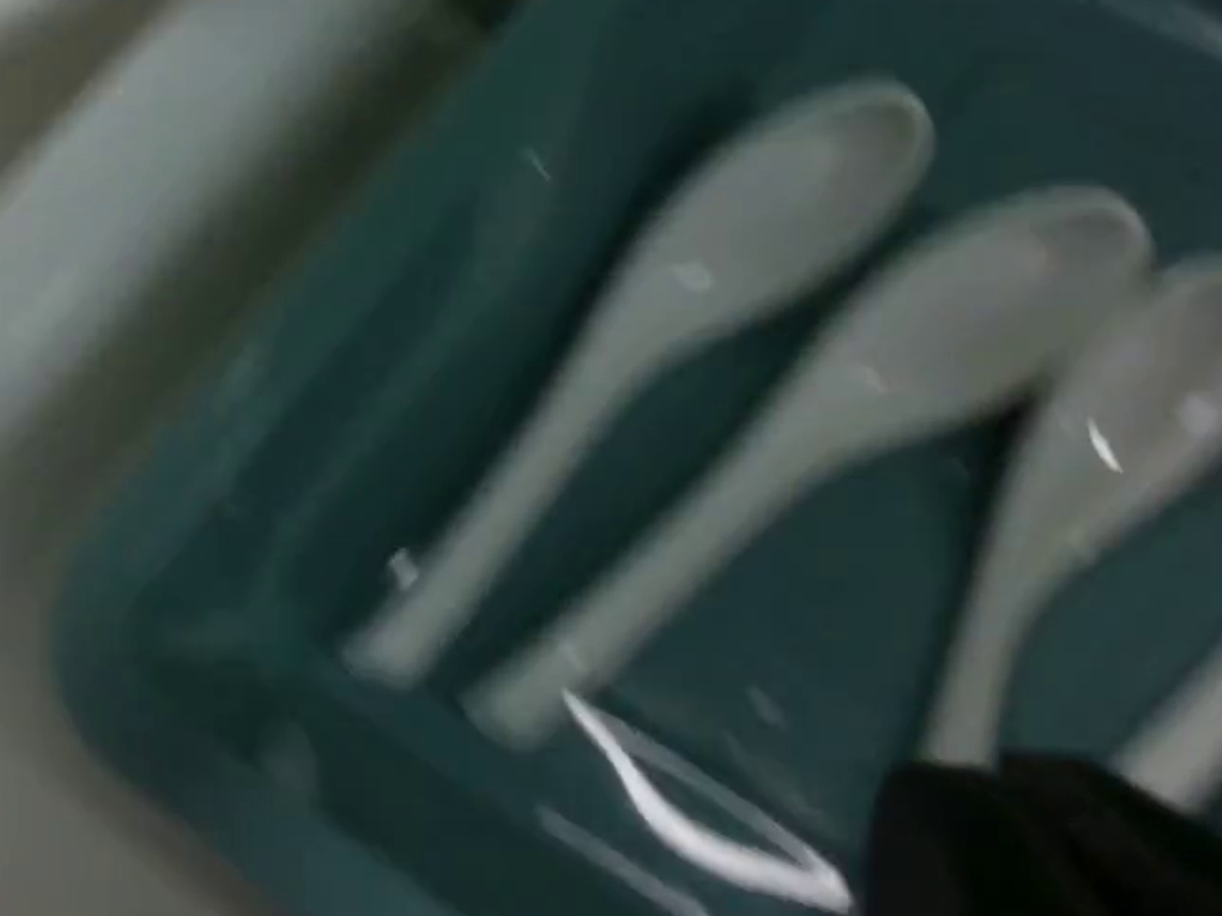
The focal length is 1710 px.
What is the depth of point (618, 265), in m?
0.375
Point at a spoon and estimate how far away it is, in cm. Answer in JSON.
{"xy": [1001, 291], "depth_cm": 33.8}
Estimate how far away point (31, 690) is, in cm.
35.6
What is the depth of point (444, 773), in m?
0.350
